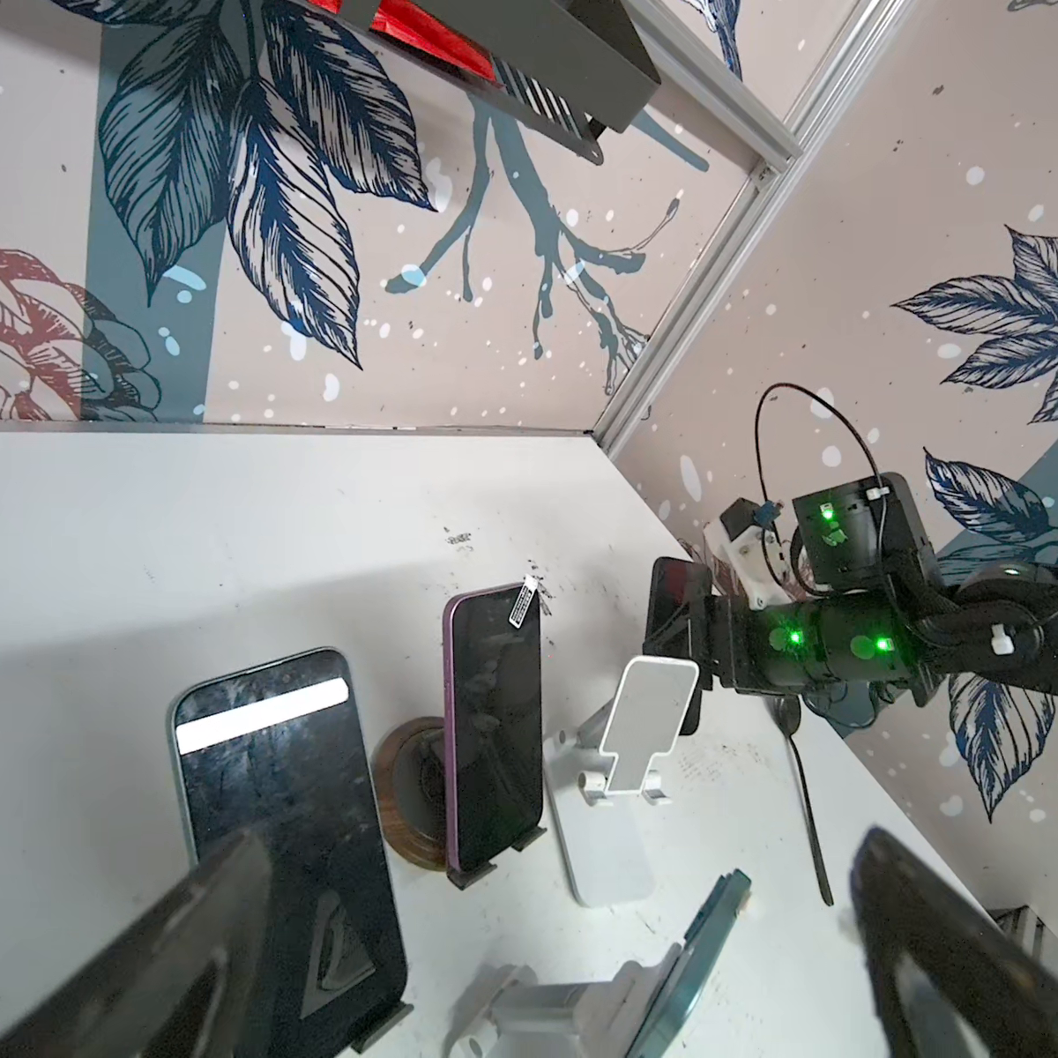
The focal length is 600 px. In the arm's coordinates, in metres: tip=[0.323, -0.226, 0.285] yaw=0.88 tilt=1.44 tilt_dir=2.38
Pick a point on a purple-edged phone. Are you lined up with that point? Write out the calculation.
Purple-edged phone: at (491, 651)
Spot straight below the gripper: below the picture
Offset right in the picture ≈ 0.046 m
Offset up in the picture ≈ 0.190 m
Picture right, in the arm's axes = (cos(yaw), sin(yaw)) = (cos(0.88), sin(0.88)) = (0.637, 0.771)
Picture up, in the arm's axes = (-sin(yaw), cos(yaw)) = (-0.771, 0.637)
Move = offset right · picture right + offset up · picture up = 0.046 · (0.637, 0.771) + 0.190 · (-0.771, 0.637) = (-0.117, 0.156) m
New position = tip + move = (0.323, -0.226) + (-0.117, 0.156) = (0.206, -0.070) m
Distance to move = √((-0.117)² + 0.156²) = 0.195 m
Lined up (within 0.02 m)? 0.195 ≥ 0.02, so no
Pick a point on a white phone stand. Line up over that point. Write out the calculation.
White phone stand: at (597, 758)
Spot straight below the gripper: below the picture
Offset right in the picture ≈ 0.162 m
Offset up in the picture ≈ 0.207 m
Picture right, in the arm's axes = (cos(yaw), sin(yaw)) = (cos(0.88), sin(0.88)) = (0.637, 0.771)
Picture up, in the arm's axes = (-sin(yaw), cos(yaw)) = (-0.771, 0.637)
Move = offset right · picture right + offset up · picture up = 0.162 · (0.637, 0.771) + 0.207 · (-0.771, 0.637) = (-0.056, 0.257) m
New position = tip + move = (0.323, -0.226) + (-0.056, 0.257) = (0.267, 0.031) m
Distance to move = √((-0.056)² + 0.257²) = 0.263 m
Lined up to begin with (within 0.02 m)? 0.263 ≥ 0.02, so no
